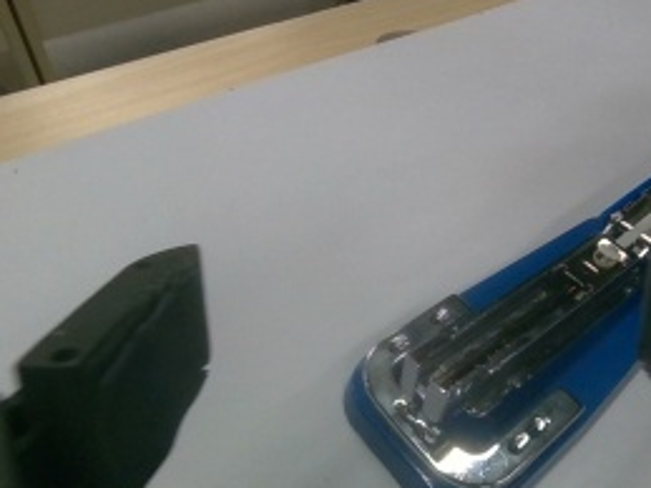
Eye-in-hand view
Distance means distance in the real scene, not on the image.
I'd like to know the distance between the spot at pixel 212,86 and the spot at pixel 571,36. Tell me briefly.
Estimated: 23.9 cm.

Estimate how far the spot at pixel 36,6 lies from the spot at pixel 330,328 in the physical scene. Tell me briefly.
Estimated: 132.5 cm.

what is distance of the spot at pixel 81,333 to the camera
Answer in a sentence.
That's 7.3 cm.

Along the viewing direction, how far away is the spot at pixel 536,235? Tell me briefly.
Around 21.9 cm.

